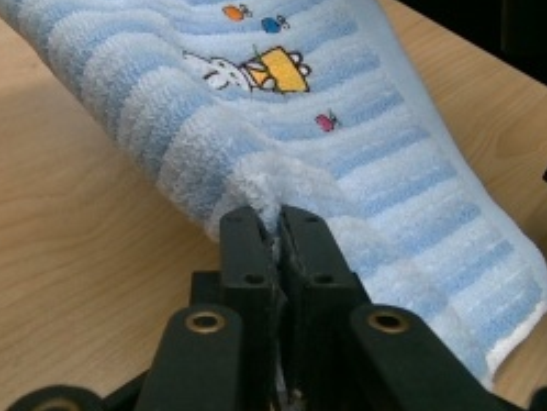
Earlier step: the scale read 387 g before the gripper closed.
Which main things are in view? Striped towel, black gripper, wood-grain surface
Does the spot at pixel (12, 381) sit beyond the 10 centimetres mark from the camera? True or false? true
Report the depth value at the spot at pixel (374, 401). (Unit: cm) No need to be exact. around 6 centimetres
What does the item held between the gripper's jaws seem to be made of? It seems to be made of soft, fluffy terry fabric.
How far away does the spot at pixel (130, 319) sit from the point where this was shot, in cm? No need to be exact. around 18 centimetres
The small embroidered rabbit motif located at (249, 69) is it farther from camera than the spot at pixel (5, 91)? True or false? false
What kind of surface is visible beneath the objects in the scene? It is a light brown surface with a wood grain.
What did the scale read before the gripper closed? The scale read 387 g.
